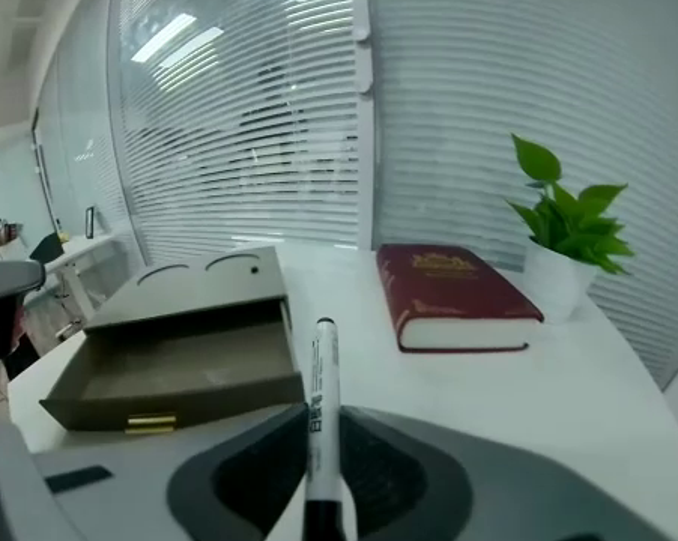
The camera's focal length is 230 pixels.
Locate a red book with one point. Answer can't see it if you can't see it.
x=453, y=290
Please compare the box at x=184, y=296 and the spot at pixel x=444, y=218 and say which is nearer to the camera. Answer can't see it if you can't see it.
box at x=184, y=296
